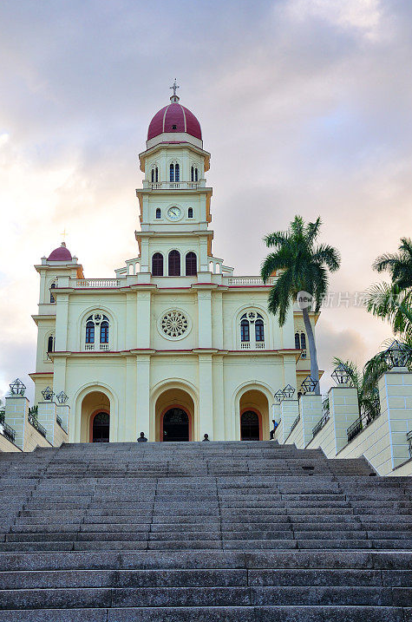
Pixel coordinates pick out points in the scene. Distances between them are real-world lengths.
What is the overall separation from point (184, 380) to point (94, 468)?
23598 millimetres

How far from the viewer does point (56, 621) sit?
7.64 metres

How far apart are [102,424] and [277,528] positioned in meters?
33.2

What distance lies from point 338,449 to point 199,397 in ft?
67.0

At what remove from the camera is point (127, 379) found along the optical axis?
131 ft

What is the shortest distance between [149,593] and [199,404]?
3115 cm

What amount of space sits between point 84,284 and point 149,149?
11.2 meters

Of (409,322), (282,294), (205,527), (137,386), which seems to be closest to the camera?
(205,527)

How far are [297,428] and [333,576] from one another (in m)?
16.7

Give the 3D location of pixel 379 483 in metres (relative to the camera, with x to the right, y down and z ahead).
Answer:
(3.30, 3.29, 13.68)

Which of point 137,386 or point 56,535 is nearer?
point 56,535

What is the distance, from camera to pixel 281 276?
31630mm

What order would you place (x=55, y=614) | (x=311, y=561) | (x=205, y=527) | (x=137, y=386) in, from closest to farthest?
(x=55, y=614) < (x=311, y=561) < (x=205, y=527) < (x=137, y=386)

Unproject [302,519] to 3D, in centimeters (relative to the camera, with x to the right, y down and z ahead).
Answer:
(150, 324, 1119)

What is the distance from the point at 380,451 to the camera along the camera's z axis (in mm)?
15893

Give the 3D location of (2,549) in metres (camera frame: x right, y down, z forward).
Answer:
(-2.85, 3.33, 10.03)

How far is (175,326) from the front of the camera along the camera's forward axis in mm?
41609

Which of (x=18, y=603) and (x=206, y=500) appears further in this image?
(x=206, y=500)

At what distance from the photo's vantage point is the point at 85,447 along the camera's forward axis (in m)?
25.8

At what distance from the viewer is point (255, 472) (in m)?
15.9

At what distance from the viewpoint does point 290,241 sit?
31965 millimetres

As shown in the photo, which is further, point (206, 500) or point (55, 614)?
point (206, 500)

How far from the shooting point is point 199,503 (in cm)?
1231
